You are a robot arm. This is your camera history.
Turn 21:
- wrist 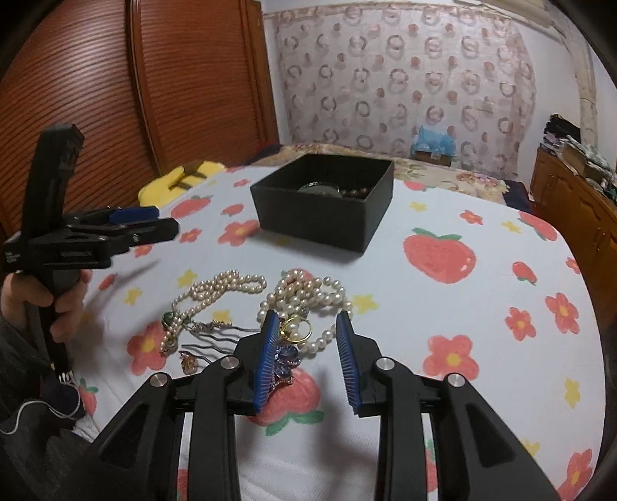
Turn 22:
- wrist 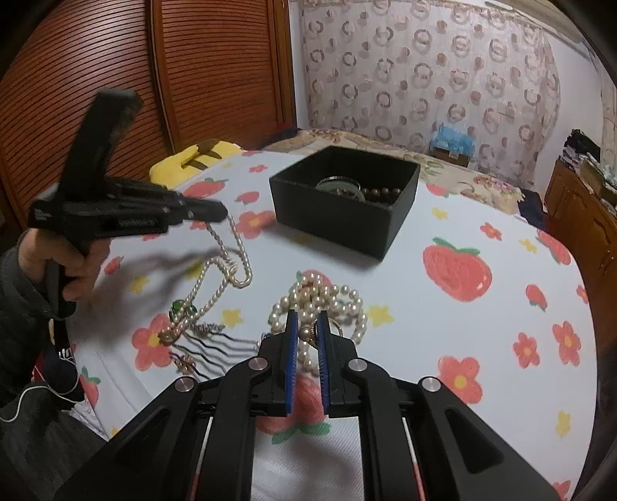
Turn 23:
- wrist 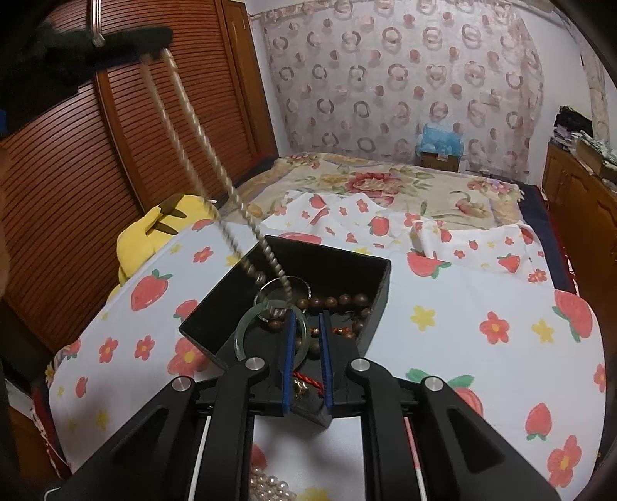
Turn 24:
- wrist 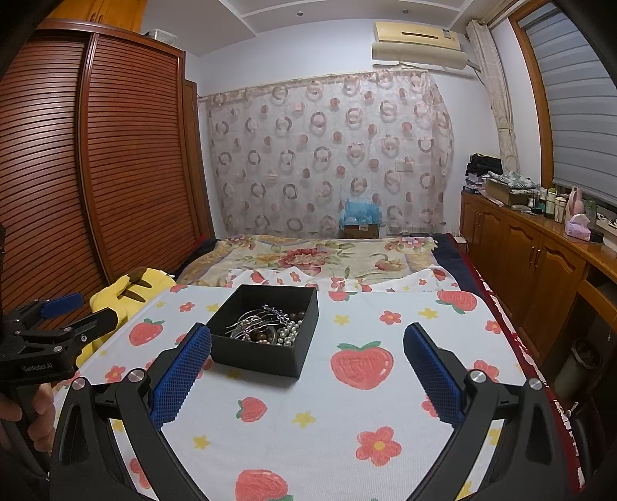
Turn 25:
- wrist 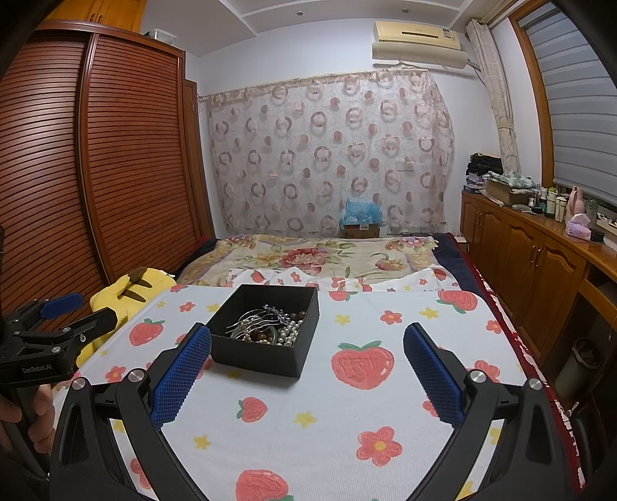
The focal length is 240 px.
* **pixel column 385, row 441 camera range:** 17.2 centimeters
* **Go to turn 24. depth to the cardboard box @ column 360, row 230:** 194.4 centimeters
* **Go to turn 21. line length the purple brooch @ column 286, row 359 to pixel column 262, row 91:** 150.2 centimeters
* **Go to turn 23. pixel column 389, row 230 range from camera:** 71.3 centimeters
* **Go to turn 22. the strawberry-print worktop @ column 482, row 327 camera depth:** 15.2 centimeters
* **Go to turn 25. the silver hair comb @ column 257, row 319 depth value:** 33.6 centimeters
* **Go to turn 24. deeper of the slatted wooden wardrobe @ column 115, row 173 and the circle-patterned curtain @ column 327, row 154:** The circle-patterned curtain
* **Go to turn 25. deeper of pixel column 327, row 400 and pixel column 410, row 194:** Pixel column 410, row 194
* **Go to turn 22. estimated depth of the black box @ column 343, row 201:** 19.6 centimeters
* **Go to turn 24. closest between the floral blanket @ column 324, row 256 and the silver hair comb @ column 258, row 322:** The silver hair comb
